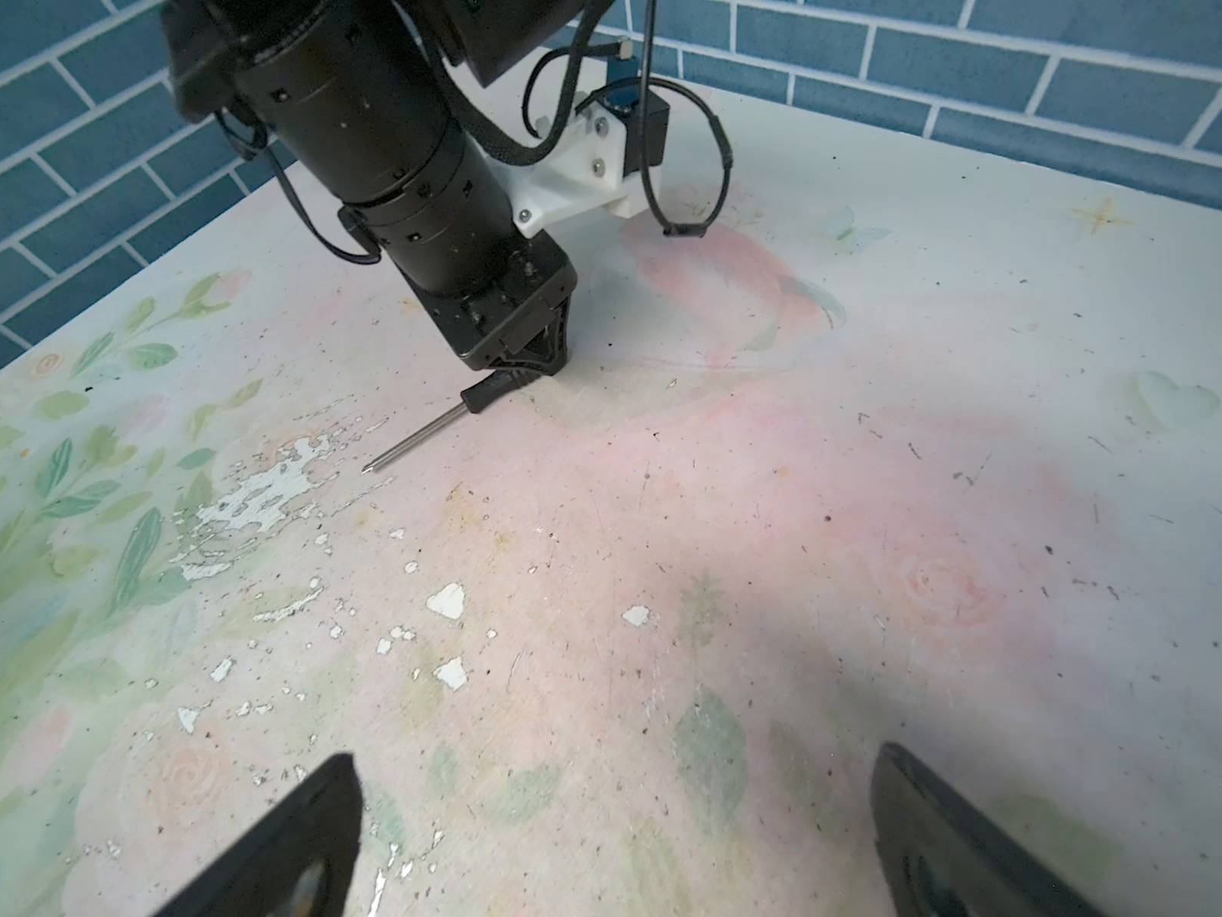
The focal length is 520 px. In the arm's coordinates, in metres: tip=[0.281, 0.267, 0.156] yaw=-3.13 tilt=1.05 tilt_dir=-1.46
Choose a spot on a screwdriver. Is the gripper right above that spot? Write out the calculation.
Screwdriver: at (505, 380)
Going straight down, the gripper lands at: (656, 801)
Error right in the image ≈ -0.081 m
Error up in the image ≈ 0.218 m
Image right, in the arm's axes = (cos(yaw), sin(yaw)) = (cos(-3.13), sin(-3.13)) = (-1.000, -0.012)
Image up, in the arm's axes = (-sin(yaw), cos(yaw)) = (0.012, -1.000)
Move = error right × image right + error up × image up = -0.081 × (-1.000, -0.012) + 0.218 × (0.012, -1.000) = (0.084, -0.217) m
Target = tip + move = (0.281, 0.267) + (0.084, -0.217) = (0.365, 0.050) m
Distance to move = √(0.084² + (-0.217)²) = 0.233 m
Lined up (within 0.02 m)? 0.233 ≥ 0.02, so no
